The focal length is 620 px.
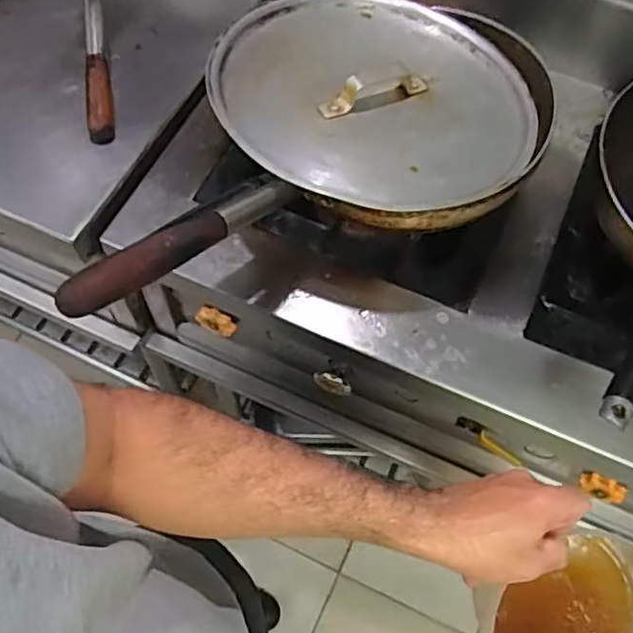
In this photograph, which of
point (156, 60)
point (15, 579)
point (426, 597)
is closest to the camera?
point (15, 579)

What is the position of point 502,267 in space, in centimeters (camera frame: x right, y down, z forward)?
(19.0, -4.9, 63.8)

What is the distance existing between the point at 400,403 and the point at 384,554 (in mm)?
666

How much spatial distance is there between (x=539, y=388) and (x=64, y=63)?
635 mm

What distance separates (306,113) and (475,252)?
0.217m

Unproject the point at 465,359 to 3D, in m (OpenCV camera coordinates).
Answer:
(0.143, 0.042, 0.597)

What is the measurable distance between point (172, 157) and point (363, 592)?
3.153ft

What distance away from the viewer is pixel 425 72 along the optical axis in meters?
0.631

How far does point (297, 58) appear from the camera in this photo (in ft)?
2.051

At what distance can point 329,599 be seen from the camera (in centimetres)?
123.2

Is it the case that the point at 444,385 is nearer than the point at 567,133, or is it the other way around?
the point at 444,385

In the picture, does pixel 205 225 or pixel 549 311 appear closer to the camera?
pixel 205 225

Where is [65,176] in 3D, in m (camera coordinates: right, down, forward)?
(-0.263, -0.146, 0.669)

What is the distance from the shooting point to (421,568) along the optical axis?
49.53 inches

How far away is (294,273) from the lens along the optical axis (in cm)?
62.5

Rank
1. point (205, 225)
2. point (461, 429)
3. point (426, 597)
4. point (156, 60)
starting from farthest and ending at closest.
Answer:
point (426, 597)
point (156, 60)
point (461, 429)
point (205, 225)

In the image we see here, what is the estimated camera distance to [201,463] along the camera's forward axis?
357mm

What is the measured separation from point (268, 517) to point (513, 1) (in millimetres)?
661

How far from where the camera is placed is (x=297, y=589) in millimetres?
1229

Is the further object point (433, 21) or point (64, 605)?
point (433, 21)

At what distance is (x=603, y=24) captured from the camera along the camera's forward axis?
0.764 meters

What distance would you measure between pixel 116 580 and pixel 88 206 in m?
0.452

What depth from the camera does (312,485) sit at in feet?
1.218
